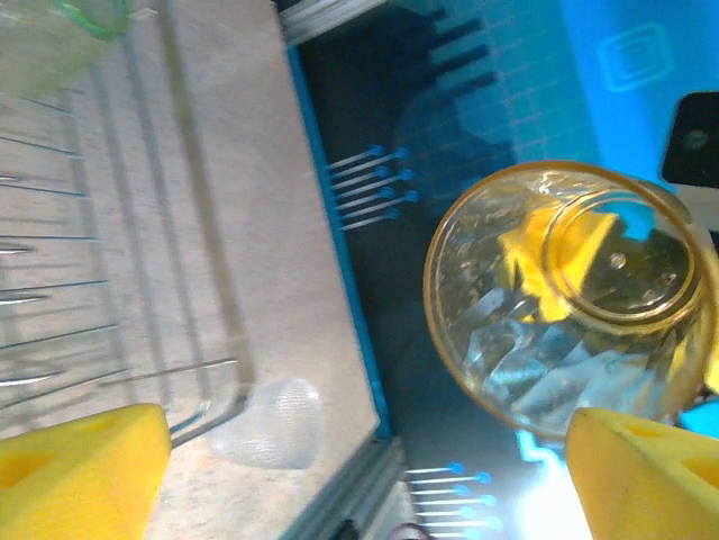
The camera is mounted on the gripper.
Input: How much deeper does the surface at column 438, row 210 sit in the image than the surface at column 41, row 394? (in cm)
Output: Subtracting the depth of the surface at column 41, row 394 from that of the surface at column 438, row 210 gives 43.7 centimetres.
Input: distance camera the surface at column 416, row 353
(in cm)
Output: In this image, the depth of the surface at column 416, row 353 is roughly 72.3 centimetres.
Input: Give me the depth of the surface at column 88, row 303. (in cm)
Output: Seen from the camera, the surface at column 88, row 303 lies at a depth of 30.3 centimetres.
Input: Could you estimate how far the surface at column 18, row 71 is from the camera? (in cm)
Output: The surface at column 18, row 71 has a depth from the camera of 26.4 centimetres.
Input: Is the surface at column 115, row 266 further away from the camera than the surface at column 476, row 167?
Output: No
